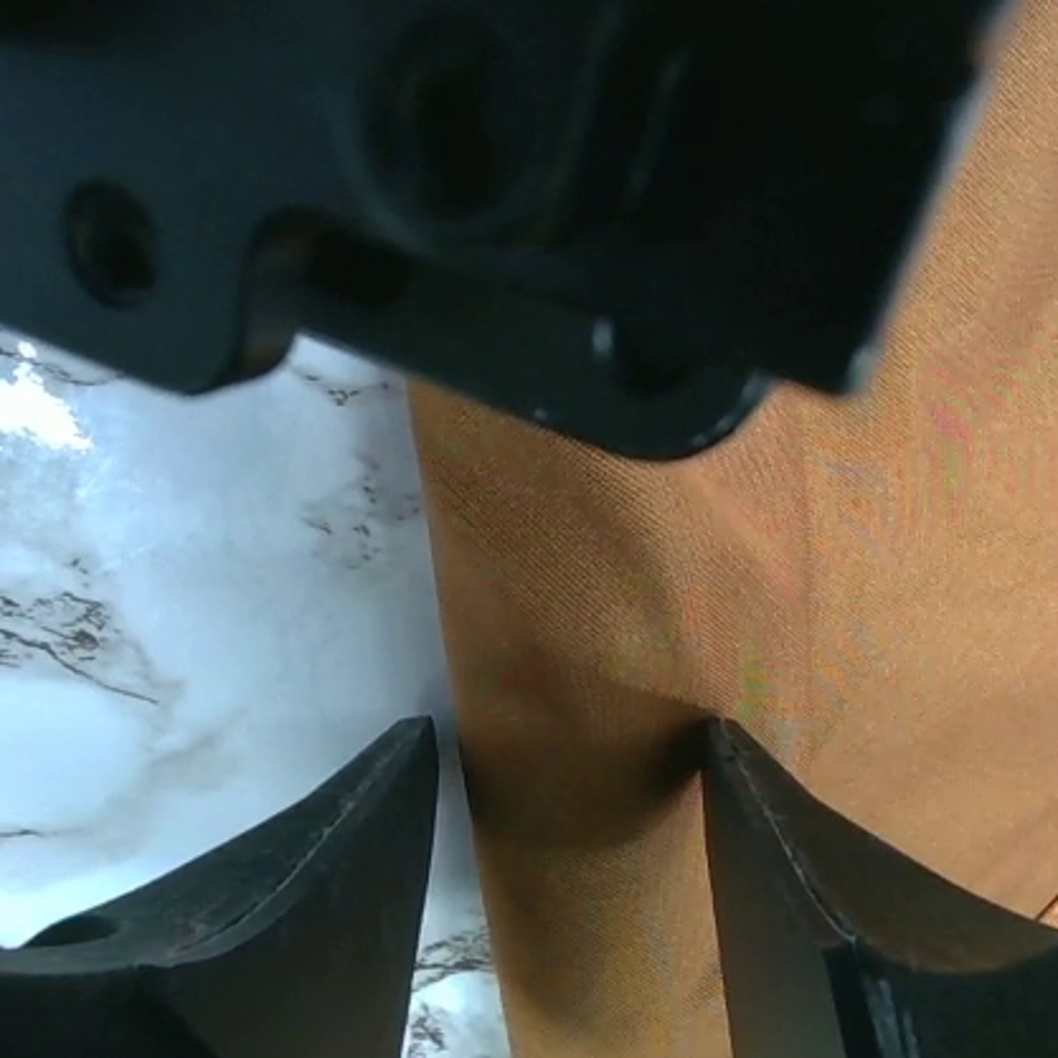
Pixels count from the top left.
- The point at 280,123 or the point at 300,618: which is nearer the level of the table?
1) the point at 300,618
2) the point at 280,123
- 1
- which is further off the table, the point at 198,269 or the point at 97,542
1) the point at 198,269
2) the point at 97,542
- 1
